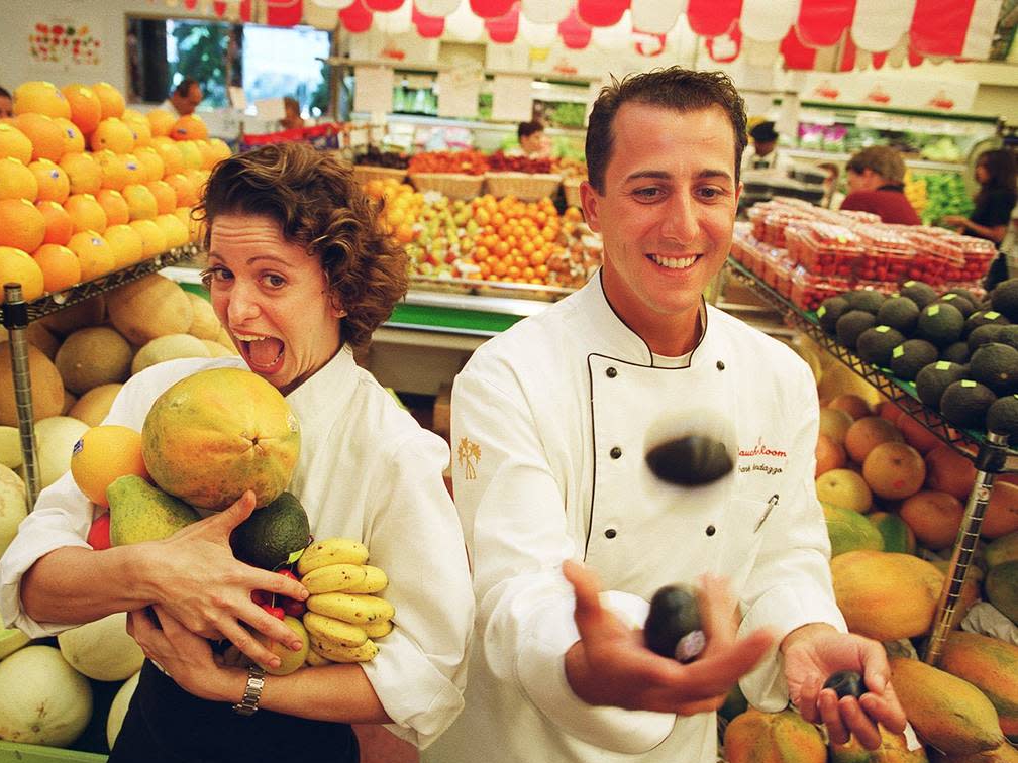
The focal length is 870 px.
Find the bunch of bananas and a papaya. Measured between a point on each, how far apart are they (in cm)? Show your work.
Bunch of bananas: pixel (342, 603), depth: about 74.0 cm
Papaya: pixel (886, 592), depth: about 130.7 cm
Gap in the image plane: about 76.3 cm
Depth gap = 130.7 - 74.0 = 56.7 cm
Straight-line distance = sqrt(gap in the image plane^2 + depth gap^2) = sqrt(76.3^2 + 56.7^2) = 95.1 cm
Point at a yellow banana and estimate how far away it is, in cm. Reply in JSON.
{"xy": [351, 607], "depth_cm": 74.1}
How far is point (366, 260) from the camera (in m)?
0.889
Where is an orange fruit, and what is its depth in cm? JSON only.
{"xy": [106, 459], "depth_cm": 77.4}
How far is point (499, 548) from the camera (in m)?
0.823
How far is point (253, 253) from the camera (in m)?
0.818
